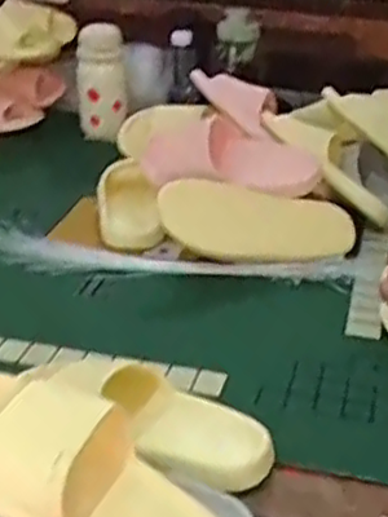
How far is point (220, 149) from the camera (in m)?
1.112
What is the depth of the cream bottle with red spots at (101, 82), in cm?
145.2
